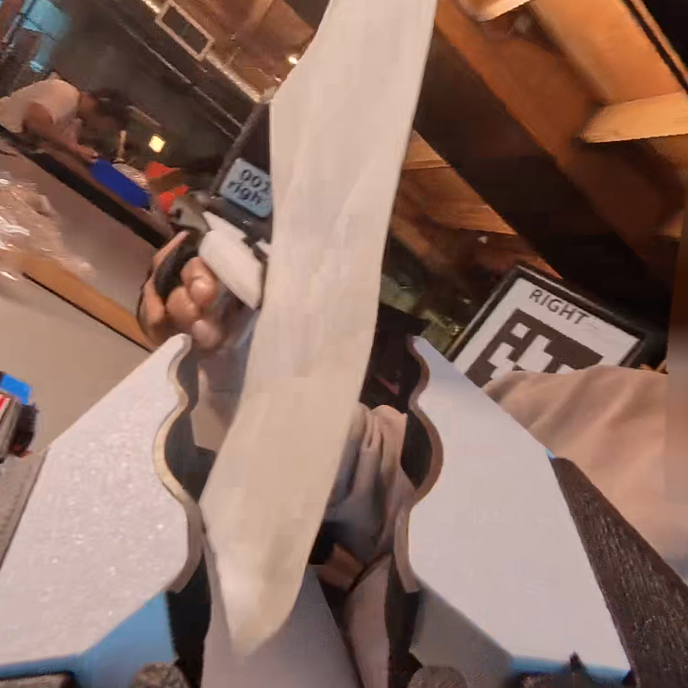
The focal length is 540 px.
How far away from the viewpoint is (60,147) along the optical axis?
8.535 ft

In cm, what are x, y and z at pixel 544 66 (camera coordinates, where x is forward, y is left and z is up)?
(437.4, -145.6, 202.0)

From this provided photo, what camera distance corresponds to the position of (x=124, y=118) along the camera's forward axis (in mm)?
4220

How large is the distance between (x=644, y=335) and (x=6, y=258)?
2.708 ft

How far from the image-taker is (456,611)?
6.6 cm

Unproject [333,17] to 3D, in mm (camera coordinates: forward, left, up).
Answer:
(130, 3, 73)

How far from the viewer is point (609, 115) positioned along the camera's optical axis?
14.560 feet

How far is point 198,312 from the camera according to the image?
31.2 cm

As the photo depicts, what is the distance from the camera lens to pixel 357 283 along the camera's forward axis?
119 millimetres

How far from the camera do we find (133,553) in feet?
0.230

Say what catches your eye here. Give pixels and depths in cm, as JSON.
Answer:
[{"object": "sheet", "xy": [340, 234], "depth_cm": 12.4}]

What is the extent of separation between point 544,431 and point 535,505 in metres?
0.366

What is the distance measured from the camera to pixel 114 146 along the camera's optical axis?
395.2 centimetres
